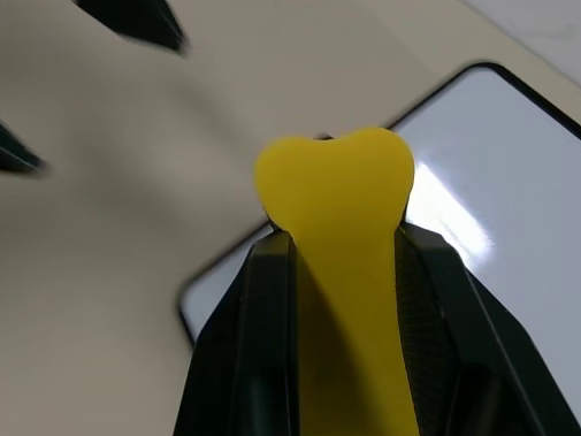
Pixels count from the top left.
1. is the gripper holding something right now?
Yes, it looks like there's an object between its dark fingers.
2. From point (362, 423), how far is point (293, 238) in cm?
My estimate is 4 cm.
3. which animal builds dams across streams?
The beaver
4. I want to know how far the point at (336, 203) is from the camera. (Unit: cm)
Around 10 cm.
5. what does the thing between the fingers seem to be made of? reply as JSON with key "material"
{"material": "plastic"}
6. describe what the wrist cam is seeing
A yellow object with a rounded, two-lobed end sits between dark gripper fingers, above a glossy white panel with a black edge on a beige surface, with two blurry dark tips at the left.
